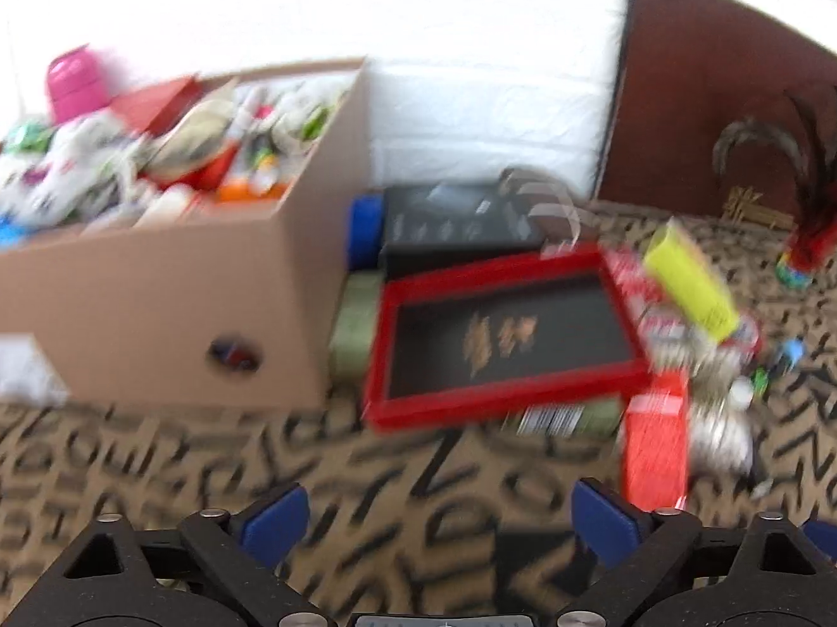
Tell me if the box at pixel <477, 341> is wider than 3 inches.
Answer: yes
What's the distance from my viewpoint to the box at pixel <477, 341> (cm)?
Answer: It's roughly 25.7 centimetres from the lens.
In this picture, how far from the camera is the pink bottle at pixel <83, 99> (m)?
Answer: Close to 0.287 metres.
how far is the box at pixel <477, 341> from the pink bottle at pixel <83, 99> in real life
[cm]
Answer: It comes to 42.7 centimetres.
